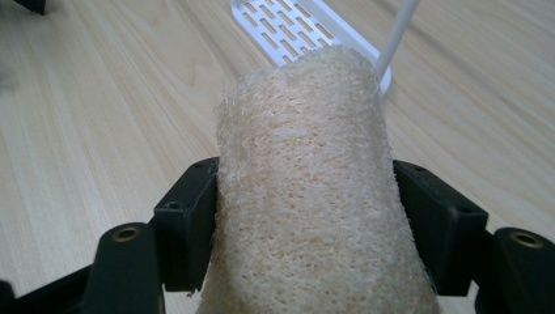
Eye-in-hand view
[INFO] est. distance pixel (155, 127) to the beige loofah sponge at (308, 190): 17 cm.
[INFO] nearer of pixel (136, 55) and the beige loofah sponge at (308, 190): The beige loofah sponge at (308, 190).
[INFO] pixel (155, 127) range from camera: 20 cm.
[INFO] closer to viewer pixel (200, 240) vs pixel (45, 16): Pixel (200, 240).
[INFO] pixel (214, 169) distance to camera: 9 cm.
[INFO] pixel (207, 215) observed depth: 8 cm.
